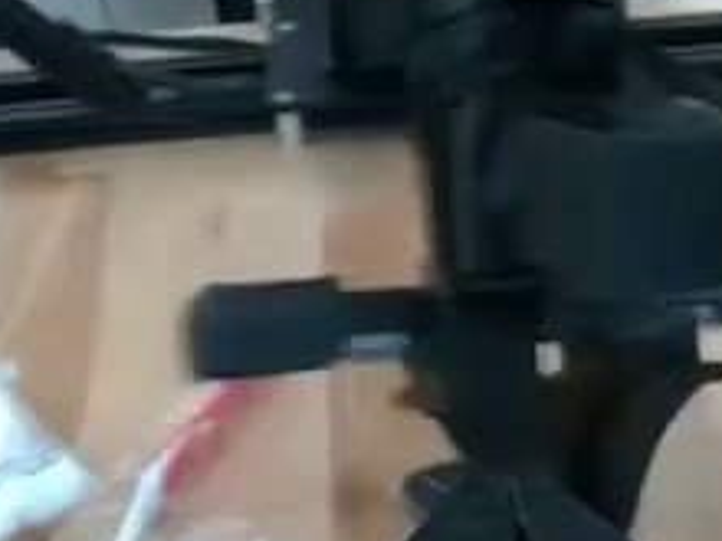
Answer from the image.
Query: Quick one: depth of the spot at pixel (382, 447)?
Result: About 34.9 centimetres.
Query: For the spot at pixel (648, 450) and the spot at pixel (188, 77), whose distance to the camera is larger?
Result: The spot at pixel (188, 77).
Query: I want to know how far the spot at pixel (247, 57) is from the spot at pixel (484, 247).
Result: About 39.8 centimetres.
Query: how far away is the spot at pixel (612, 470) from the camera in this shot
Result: About 25.3 centimetres.
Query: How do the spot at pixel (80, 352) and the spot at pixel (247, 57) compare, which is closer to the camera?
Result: The spot at pixel (80, 352).
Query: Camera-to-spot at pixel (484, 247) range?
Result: About 24.5 centimetres.
